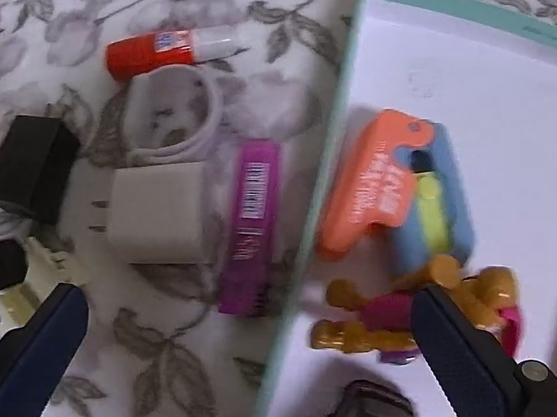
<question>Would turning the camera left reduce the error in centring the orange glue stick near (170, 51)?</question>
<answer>yes</answer>
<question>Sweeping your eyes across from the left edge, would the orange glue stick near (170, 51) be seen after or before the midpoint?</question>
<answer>before</answer>
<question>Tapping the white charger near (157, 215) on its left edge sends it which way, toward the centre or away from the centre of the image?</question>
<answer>toward the centre</answer>
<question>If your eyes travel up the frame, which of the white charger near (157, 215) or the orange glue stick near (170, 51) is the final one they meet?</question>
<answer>the orange glue stick</answer>
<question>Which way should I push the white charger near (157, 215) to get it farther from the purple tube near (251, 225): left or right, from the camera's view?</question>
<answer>left</answer>
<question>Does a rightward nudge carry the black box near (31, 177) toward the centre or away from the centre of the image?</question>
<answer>toward the centre</answer>
